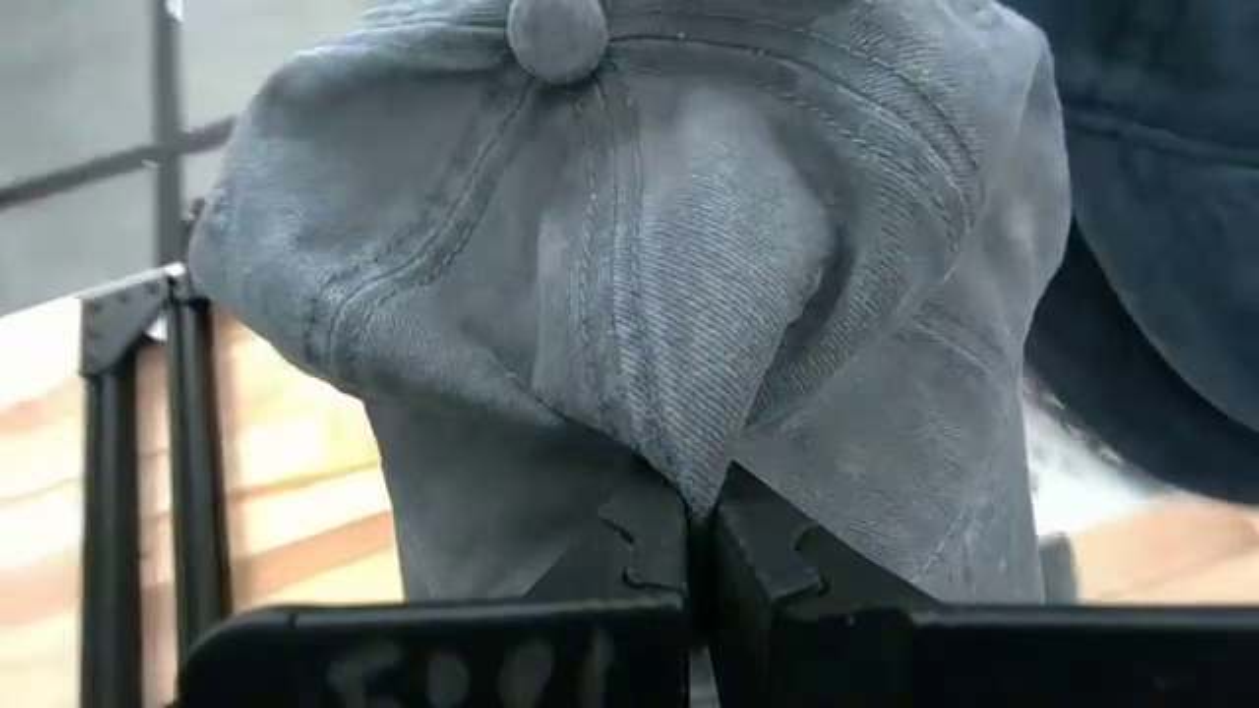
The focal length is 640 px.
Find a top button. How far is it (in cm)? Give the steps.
Position in the image: (557, 30)
Edges: (508, 42), (606, 42)
Size in pixels = 606 - 508 = 98 px
True size ~ 1.7 cm
Depth = focal length * true size / size in pixels = 640 * 1.7 / 98 = 11.1 cm
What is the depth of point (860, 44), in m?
0.105
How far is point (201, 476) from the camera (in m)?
0.407
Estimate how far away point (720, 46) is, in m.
0.110
